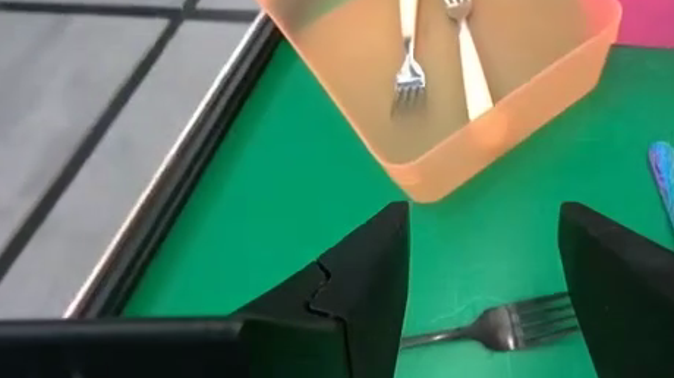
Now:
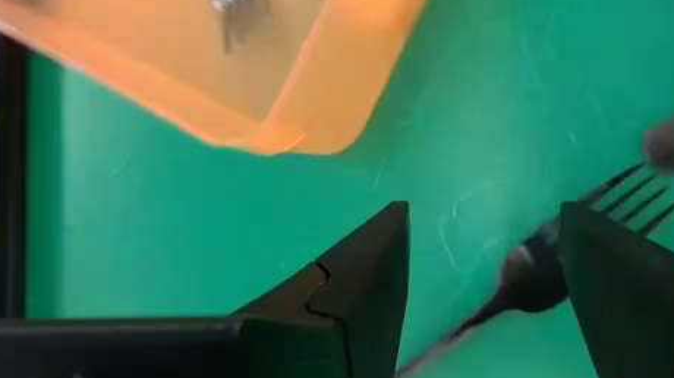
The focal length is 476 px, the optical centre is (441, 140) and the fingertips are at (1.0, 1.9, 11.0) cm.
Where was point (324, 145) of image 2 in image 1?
[422, 195]
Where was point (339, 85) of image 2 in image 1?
[448, 168]
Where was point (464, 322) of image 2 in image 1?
[445, 334]
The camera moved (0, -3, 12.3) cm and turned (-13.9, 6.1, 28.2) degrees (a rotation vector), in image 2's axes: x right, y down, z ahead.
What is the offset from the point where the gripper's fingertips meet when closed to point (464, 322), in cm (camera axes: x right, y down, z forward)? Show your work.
In image 1: (445, 334)
Lens distortion: small
With the camera's turn undone = (445, 334) rotated by (13.9, -6.1, -28.2) degrees = (456, 202)
Disparity in y = 202 - 322 = -120 px
Pixels from centre = 202 - 140 = 62 px
Depth = (focal length * move down - pixels from centre * move ahead) / disparity = (476 * (-3) - 62 * 12.3) / (-120) = (-1428 - 762.6) / (-120) = -2190.6 / (-120) = 18.3 cm
Right of the camera = (x - centre x) * depth / focal length = (464 - 441) * 18.3 / 476 = 0.9 cm
Down from the camera = (y - centre y) * depth / focal length = (322 - 140) * 18.3 / 476 = 7.0 cm
Offset = (right, down, depth) - fingertips = (0.9, 7.0, 18.3) - (1.0, 1.9, 11.0) = (-0.1, 5.1, 7.3) cm
Between the fingers? no
